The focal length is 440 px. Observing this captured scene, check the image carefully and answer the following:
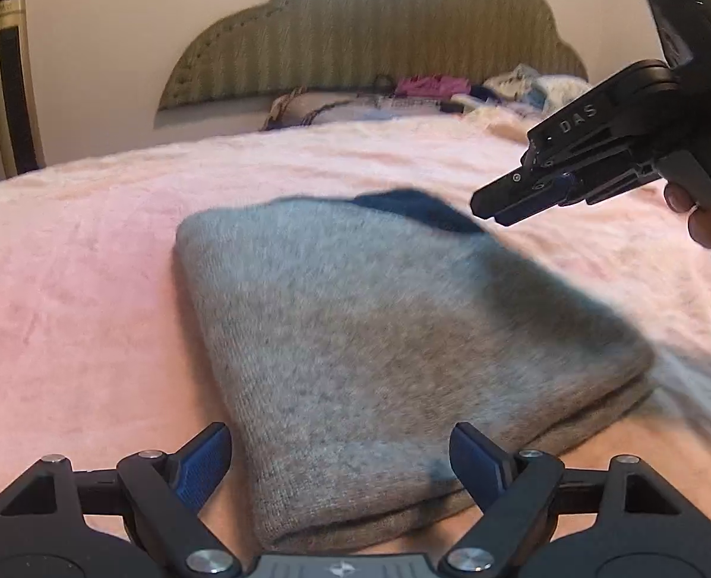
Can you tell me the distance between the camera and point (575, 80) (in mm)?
1244

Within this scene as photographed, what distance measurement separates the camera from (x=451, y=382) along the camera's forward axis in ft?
0.623

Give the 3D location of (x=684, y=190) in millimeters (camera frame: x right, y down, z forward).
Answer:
(168, -54, 178)

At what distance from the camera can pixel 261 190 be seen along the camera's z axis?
0.456 metres

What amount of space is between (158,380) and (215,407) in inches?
1.54

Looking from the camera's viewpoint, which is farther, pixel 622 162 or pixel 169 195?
pixel 169 195

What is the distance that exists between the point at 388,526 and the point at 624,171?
0.655 ft

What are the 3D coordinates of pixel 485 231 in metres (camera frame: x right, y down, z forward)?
(0.085, -0.038, 0.282)

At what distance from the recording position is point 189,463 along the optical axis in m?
0.102

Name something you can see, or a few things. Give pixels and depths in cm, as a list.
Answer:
- headboard (377, 29): 144.1 cm
- grey knit garment (383, 344): 19.4 cm
- pink blanket (19, 309): 25.5 cm

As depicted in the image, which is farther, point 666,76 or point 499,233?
point 499,233

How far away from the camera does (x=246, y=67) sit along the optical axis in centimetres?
132.5

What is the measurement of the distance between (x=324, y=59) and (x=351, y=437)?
60.58 inches

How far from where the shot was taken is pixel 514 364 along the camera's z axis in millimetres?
202

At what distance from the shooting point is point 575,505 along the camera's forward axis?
84 millimetres

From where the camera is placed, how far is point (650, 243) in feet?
1.202

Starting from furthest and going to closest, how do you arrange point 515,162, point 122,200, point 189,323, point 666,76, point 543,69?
1. point 543,69
2. point 515,162
3. point 122,200
4. point 189,323
5. point 666,76

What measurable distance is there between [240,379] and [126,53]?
55.96 inches
